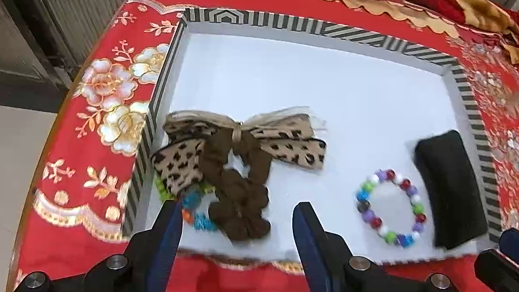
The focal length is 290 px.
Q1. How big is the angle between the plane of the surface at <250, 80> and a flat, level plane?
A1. ~1°

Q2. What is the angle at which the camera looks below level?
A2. ~64°

